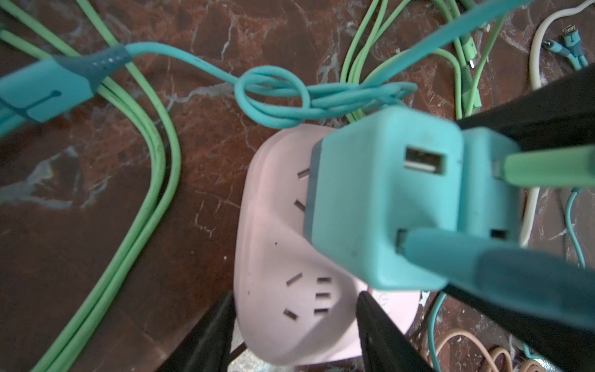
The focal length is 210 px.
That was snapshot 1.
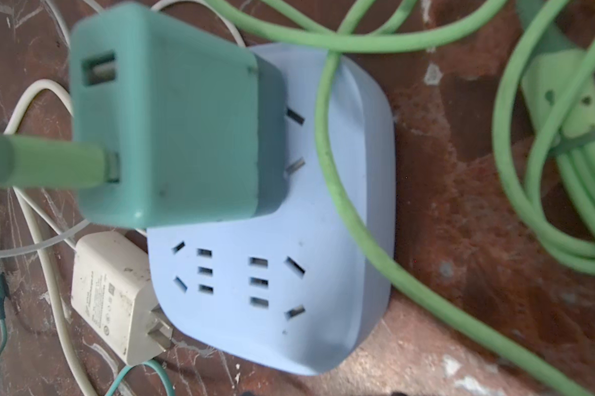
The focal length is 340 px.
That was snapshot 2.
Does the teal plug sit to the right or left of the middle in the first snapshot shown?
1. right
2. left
1. right
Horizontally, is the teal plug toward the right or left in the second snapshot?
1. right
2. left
2. left
